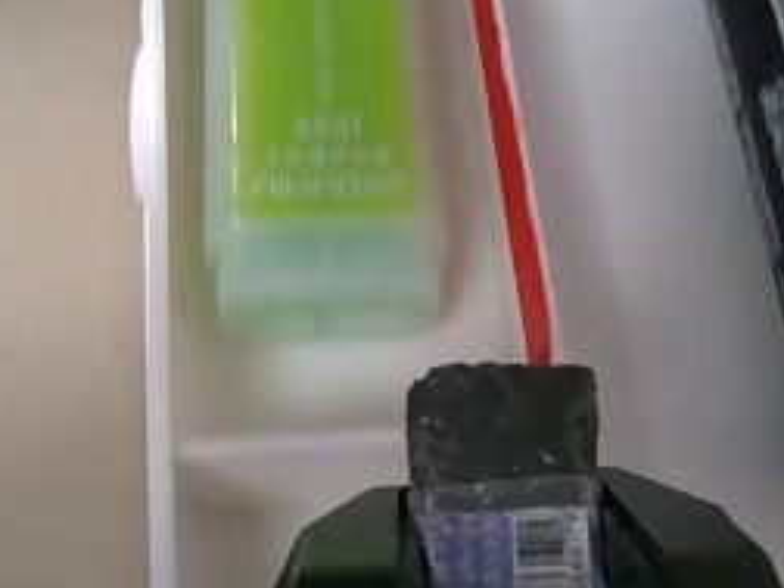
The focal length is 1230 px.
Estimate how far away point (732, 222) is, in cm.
13.5
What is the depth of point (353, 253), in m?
0.119
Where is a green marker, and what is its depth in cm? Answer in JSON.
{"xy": [322, 191], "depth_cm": 11.8}
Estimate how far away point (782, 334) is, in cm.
13.0
